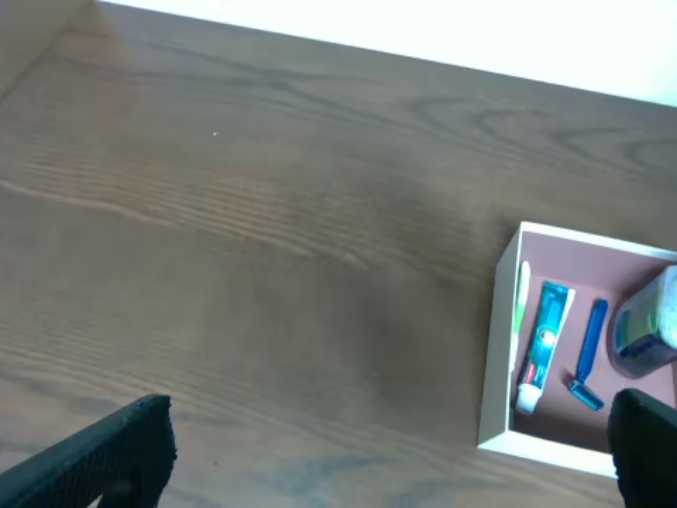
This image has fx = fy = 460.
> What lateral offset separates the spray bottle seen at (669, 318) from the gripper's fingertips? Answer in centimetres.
23.3 centimetres to the right.
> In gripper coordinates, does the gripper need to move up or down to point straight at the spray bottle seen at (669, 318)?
Down.
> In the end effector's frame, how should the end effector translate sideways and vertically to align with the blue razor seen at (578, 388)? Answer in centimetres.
18.7 centimetres to the right / 23.3 centimetres down.
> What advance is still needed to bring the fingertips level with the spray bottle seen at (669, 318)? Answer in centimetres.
23.9 centimetres.
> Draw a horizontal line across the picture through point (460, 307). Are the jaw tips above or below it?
Below.
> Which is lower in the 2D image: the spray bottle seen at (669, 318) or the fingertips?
The fingertips.
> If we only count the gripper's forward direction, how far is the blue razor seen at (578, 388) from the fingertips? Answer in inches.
10.4 inches.
